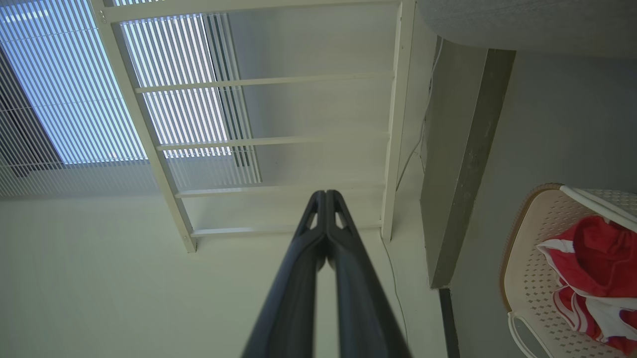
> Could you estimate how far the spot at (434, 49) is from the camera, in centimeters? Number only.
89.7
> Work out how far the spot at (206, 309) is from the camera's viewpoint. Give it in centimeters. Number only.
105.2
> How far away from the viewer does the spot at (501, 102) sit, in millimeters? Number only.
641
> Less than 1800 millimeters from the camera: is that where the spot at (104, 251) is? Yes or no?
yes
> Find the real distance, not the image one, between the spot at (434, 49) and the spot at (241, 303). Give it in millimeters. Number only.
1287
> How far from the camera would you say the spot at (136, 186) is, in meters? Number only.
1.259
